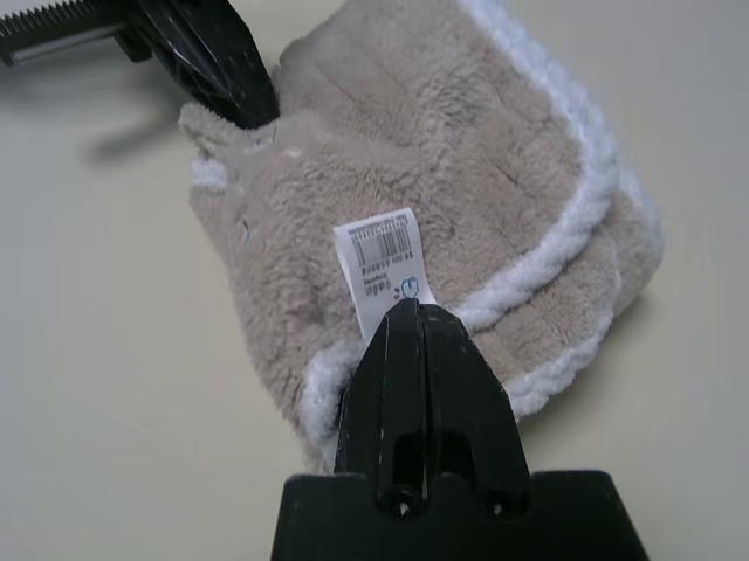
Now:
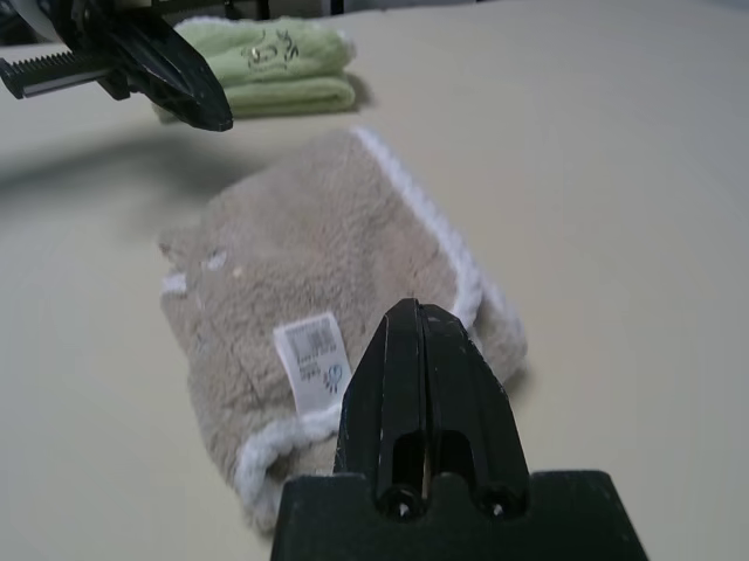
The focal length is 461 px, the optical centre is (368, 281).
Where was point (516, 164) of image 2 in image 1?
[610, 63]
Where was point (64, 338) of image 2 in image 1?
[73, 243]
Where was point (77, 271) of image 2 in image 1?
[87, 165]
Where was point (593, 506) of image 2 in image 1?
on the gripper
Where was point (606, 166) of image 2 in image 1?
[721, 70]
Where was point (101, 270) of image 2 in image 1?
[115, 164]
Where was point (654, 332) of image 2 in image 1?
out of view
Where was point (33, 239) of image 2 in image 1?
[32, 124]
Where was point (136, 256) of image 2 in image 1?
[156, 150]
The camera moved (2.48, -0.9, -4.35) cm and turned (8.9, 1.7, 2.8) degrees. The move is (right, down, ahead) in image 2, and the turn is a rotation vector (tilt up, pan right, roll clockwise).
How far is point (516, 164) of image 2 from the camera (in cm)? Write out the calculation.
In image 1: (610, 63)
Lens distortion: small
Without the rotation = (610, 63) rotated by (-8.9, -1.7, -2.8) degrees = (571, 137)
Parallax in x = 571 - 516 = 55 px
Pixels from centre = 571 - 368 = 203 px
Depth = (focal length · move right - pixels from centre · move ahead) / parallax = (461 · 2.48 - 203 · (-4.35)) / 55 = (1143.28 - (-883.05)) / 55 = 2026.33 / 55 = 36.8 cm
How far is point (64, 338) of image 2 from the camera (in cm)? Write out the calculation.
In image 1: (73, 243)
Lens distortion: small
Without the rotation = (73, 243) rotated by (-8.9, -1.7, -2.8) degrees = (53, 330)
Parallax in x = 53 - 64 = -11 px
Pixels from centre = 53 - 368 = -315 px
Depth = (focal length · move right - pixels from centre · move ahead) / parallax = (461 · 2.48 - (-315) · (-4.35)) / (-11) = (1143.28 - 1370.25) / (-11) = -226.97 / (-11) = 20.6 cm
